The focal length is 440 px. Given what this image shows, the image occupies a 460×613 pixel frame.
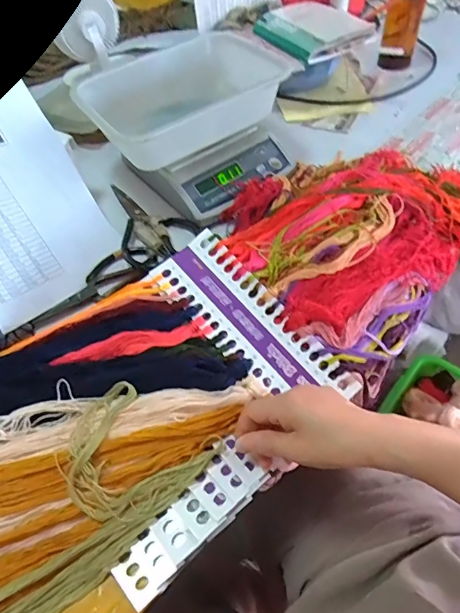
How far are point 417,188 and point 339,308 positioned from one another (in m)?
0.21

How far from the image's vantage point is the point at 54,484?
15.14 inches

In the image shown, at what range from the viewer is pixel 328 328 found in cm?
46.1

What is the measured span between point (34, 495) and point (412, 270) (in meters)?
0.46

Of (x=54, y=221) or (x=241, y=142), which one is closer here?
(x=54, y=221)

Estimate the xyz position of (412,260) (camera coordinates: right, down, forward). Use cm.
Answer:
(21.6, -5.5, 51.9)

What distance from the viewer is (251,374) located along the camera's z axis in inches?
17.68

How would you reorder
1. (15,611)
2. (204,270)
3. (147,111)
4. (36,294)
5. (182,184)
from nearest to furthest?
(15,611)
(204,270)
(36,294)
(182,184)
(147,111)

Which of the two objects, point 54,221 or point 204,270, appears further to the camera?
point 54,221

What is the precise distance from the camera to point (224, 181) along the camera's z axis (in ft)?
2.09

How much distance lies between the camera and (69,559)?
0.38 metres

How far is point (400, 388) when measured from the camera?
40.80 inches

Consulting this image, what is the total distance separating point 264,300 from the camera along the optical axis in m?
0.48

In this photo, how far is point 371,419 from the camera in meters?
0.36

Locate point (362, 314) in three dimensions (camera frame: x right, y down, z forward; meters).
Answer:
(0.147, 0.009, 0.488)

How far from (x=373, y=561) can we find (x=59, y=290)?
1.537 ft

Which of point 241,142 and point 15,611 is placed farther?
point 241,142

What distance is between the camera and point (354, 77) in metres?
0.82

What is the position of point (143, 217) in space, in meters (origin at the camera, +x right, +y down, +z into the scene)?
(-0.125, -0.128, 0.634)

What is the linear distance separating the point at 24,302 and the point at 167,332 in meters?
0.20

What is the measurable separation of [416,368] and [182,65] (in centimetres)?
81.9

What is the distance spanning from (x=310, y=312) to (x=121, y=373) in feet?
0.66

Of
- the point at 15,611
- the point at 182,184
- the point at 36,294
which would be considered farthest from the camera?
the point at 182,184
